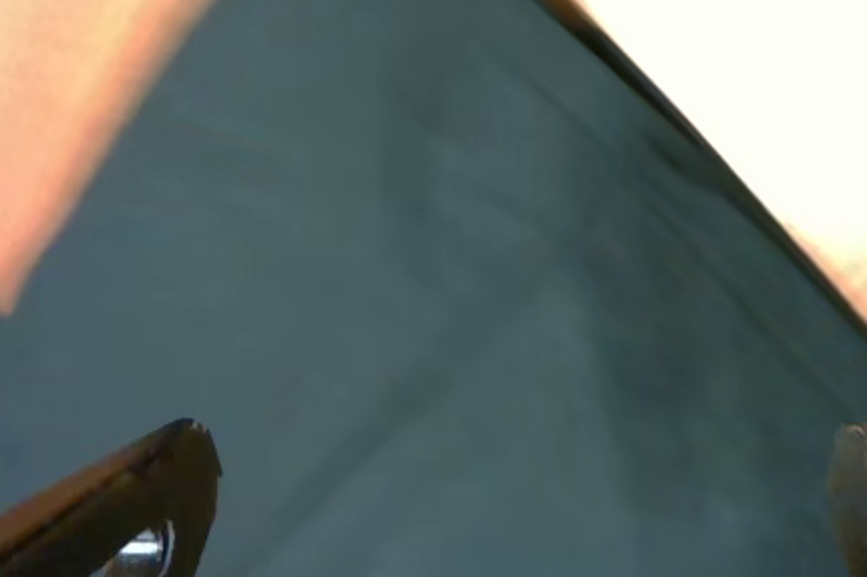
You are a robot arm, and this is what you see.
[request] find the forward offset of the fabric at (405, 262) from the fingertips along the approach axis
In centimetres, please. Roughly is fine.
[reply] approx. 14 cm
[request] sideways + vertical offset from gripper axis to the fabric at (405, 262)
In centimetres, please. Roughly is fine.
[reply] 4 cm to the left, then 4 cm down
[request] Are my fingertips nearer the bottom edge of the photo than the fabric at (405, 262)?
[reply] yes
